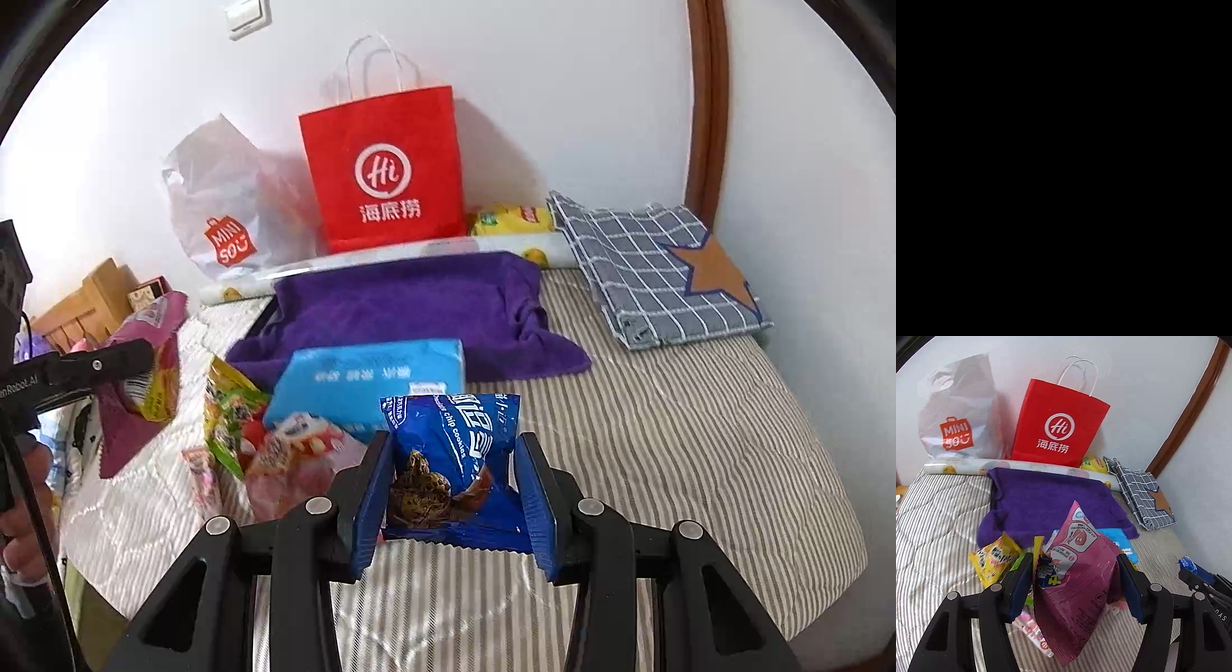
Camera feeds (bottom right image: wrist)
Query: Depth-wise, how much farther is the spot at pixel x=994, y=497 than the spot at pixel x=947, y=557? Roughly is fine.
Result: 12 cm.
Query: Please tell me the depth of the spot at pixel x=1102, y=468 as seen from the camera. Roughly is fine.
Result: 60 cm.
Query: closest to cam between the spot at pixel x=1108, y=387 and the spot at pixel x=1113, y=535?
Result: The spot at pixel x=1113, y=535.
